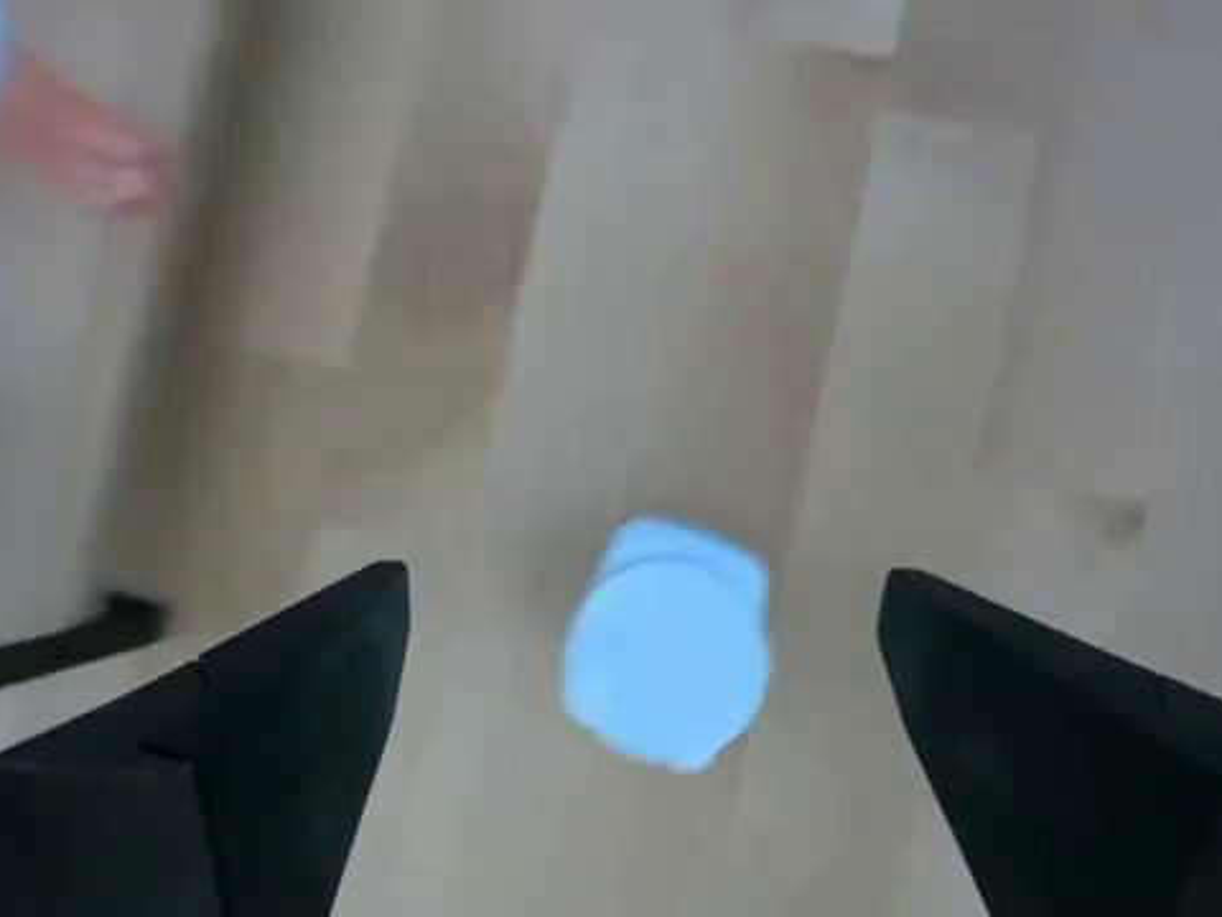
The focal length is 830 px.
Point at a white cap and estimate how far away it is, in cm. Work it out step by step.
Position in the image: (670, 645)
Opposite edges: (578, 608), (765, 682)
Apparent span = sqrt((765 - 578)^2 + (682 - 608)^2) = 201 px
Real span ≈ 3.8 cm
Distance from the camera = focal length * real span / apparent span = 830 * 3.8 / 201 = 15.7 cm
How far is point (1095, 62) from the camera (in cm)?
23.6
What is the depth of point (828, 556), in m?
0.24
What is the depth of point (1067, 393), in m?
0.23
